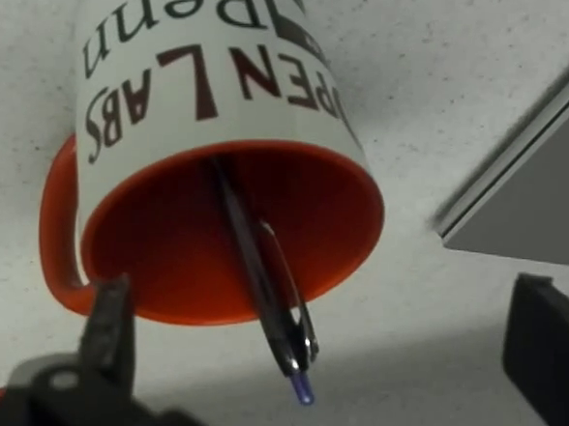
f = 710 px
Input: If I'm looking through this camera, how far away is the point at (x=323, y=32)?
Output: The camera depth at the point at (x=323, y=32) is 26.8 cm.
Input: When you look at this picture and think about how far things are from the camera, which would you say is nearer, the point at (x=322, y=355) or the dark pen at (x=260, y=267)?
Output: Of the point at (x=322, y=355) and the dark pen at (x=260, y=267), the one in front from the camera's view is the dark pen at (x=260, y=267).
Input: distance the point at (x=395, y=241) and the dark pen at (x=260, y=267)
Output: A straight line from the point at (x=395, y=241) to the dark pen at (x=260, y=267) would be 17.5 cm long.
Input: Which object has the greater depth, the point at (x=486, y=84) or the point at (x=100, y=90)?
Output: As for the point at (x=486, y=84) and the point at (x=100, y=90), the farther away is the point at (x=486, y=84).
Input: How far from the camera would you say the point at (x=395, y=241) is?
Output: The camera sees the point at (x=395, y=241) at a depth of 38.3 cm.
Input: camera to the point at (x=479, y=8) distance pls
Output: The photo places the point at (x=479, y=8) at a depth of 27.5 cm.
Input: Estimate, in the real 3D scene, the distance from the point at (x=323, y=32) to the point at (x=100, y=90).
Output: The distance separating the point at (x=323, y=32) and the point at (x=100, y=90) is roughly 10.5 cm.
